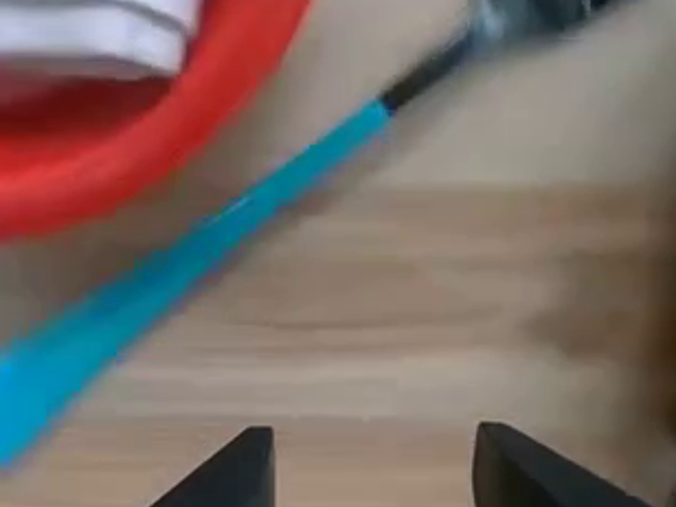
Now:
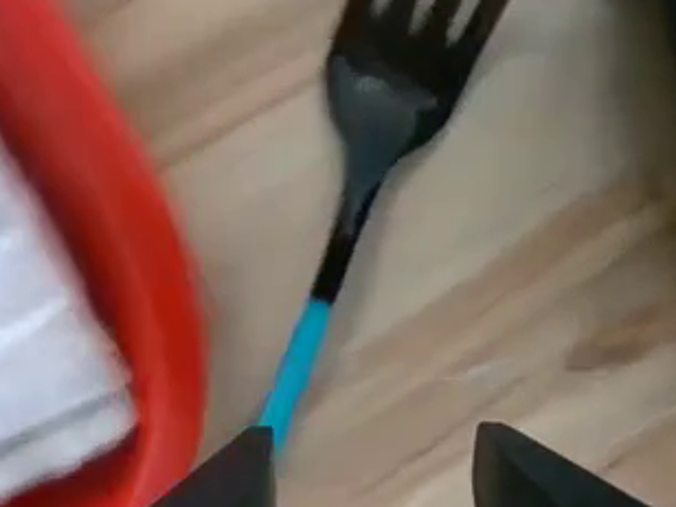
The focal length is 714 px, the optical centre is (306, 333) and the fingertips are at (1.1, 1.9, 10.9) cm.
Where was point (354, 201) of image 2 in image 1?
[458, 45]
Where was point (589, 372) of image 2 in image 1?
[539, 343]
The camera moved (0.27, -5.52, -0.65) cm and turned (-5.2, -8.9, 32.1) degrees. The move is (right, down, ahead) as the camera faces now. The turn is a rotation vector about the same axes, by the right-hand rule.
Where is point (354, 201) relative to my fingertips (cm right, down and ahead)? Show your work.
Same point in image 1: (458, 45)
Lens distortion: small
Without the rotation = (458, 45) rotated by (5.2, 8.9, -32.1) degrees = (370, -111)
Shift in y = -111 - 201 = -312 px
Pixels from centre = -111 - 333 = -444 px
Depth = (focal length · move down - pixels from centre · move ahead) / shift = (714 · (-5.52) - (-444) · (-0.65)) / (-312) = (-3941.28 - 288.6) / (-312) = -4229.88 / (-312) = 13.6 cm
Right of the camera = (x - centre x) · depth / focal length = (354 - 306) · 13.6 / 714 = 0.9 cm
Down from the camera = (y - centre y) · depth / focal length = (201 - 333) · 13.6 / 714 = -2.5 cm
Offset = (right, down, depth) - fingertips = (0.9, -2.5, 13.6) - (1.1, 1.9, 10.9) = (-0.2, -4.4, 2.7) cm
Between the fingers? no
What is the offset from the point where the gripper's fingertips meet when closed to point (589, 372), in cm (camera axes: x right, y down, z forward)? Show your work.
Same point in image 1: (539, 343)
Lens distortion: small
Without the rotation = (539, 343) rotated by (5.2, 8.9, -32.1) degrees = (615, 113)
Shift in y = 113 - 372 = -259 px
Pixels from centre = 113 - 333 = -220 px
Depth = (focal length · move down - pixels from centre · move ahead) / shift = (714 · (-5.52) - (-220) · (-0.65)) / (-259) = (-3941.28 - 143) / (-259) = -4084.28 / (-259) = 15.8 cm
Right of the camera = (x - centre x) · depth / focal length = (589 - 306) · 15.8 / 714 = 6.3 cm
Down from the camera = (y - centre y) · depth / focal length = (372 - 333) · 15.8 / 714 = 0.9 cm
Offset = (right, down, depth) - fingertips = (6.3, 0.9, 15.8) - (1.1, 1.9, 10.9) = (5.2, -1.0, 4.9) cm
Between the fingers? no
